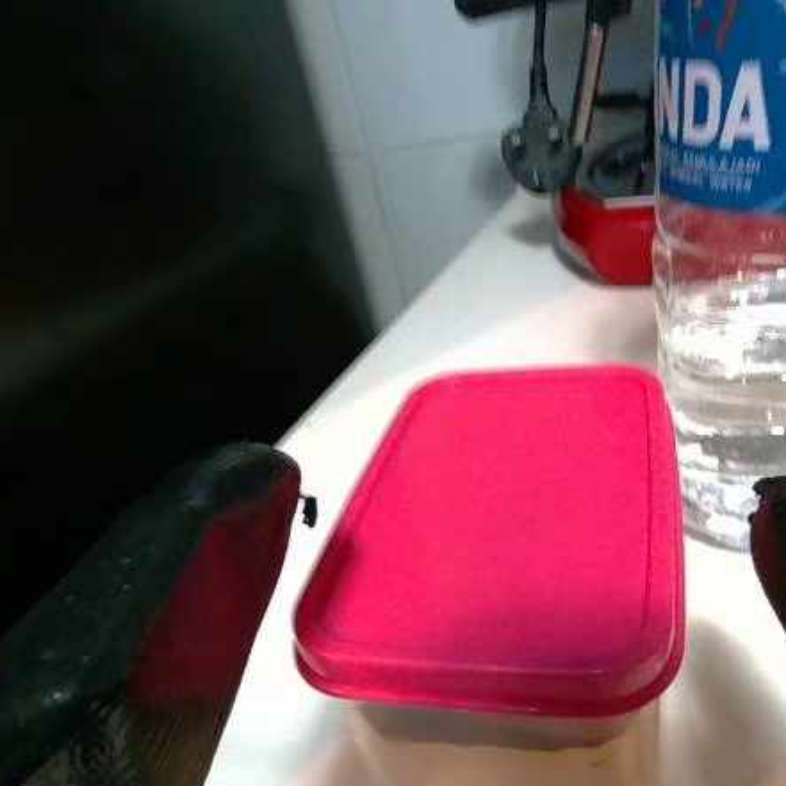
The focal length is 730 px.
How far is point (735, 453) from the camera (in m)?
0.170
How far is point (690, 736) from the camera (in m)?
0.154
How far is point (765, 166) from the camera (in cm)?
13.5
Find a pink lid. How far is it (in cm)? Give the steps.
Position in the image: (498, 571)
Endpoints: (330, 542), (681, 542)
Size in the image = 681 − 330 = 351 px
Physical size ≈ 6.0 cm
Depth = focal length × physical size / size in the image = 730 × 6.0 / 351 = 12.5 cm
